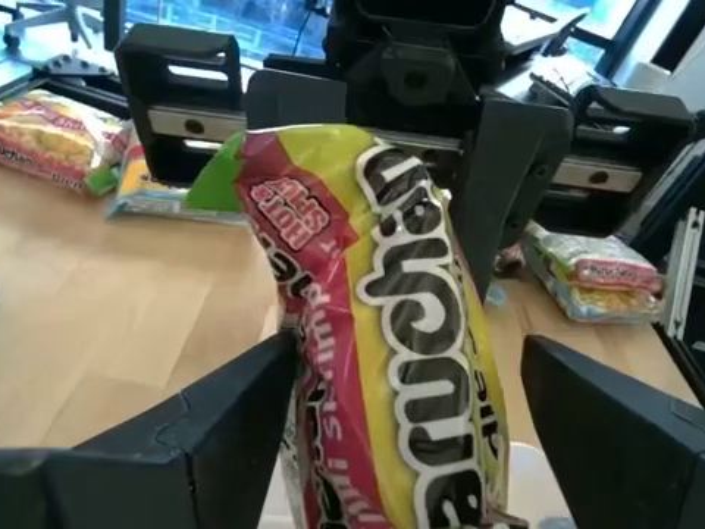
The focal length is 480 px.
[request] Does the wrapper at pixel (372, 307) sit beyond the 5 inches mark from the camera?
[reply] No
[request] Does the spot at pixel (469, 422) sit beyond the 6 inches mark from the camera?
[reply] No
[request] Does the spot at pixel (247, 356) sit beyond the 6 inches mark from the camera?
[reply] No
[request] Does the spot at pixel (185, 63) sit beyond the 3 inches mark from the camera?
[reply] Yes
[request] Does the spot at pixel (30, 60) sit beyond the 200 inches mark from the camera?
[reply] No
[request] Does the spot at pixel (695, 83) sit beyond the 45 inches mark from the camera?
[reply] Yes
